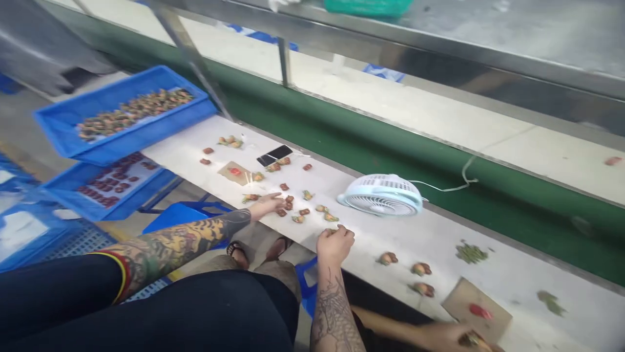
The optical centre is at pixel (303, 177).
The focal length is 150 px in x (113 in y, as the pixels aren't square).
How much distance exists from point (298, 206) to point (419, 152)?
0.65 meters

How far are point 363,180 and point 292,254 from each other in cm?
103.1

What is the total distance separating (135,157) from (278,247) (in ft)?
4.14

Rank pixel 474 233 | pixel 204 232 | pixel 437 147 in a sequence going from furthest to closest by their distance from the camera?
pixel 437 147 → pixel 474 233 → pixel 204 232

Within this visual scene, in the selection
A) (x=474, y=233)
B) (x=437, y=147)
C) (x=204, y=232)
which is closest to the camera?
(x=204, y=232)

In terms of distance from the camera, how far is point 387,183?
42.1 cm

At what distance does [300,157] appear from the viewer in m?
0.67

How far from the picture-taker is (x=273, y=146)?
706 mm

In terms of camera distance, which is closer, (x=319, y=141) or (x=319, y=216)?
(x=319, y=216)

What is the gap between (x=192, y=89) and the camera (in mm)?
732

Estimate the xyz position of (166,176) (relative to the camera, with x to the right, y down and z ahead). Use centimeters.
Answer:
(-72.4, -0.9, 81.0)

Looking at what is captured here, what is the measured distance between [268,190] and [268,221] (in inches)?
6.29

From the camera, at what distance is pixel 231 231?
0.38 meters

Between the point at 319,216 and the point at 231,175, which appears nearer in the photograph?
the point at 319,216

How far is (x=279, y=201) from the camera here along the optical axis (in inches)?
19.92

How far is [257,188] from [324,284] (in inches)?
17.82

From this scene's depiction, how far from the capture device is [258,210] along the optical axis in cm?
44.0

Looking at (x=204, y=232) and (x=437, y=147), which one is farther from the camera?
(x=437, y=147)

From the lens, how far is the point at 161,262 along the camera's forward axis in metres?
0.25

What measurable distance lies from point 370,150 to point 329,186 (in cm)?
30.4

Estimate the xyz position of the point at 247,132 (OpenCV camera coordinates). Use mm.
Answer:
(-266, -285, 732)

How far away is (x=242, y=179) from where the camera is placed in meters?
0.64

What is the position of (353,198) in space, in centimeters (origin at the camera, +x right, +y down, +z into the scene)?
(16.6, 9.0, 49.5)
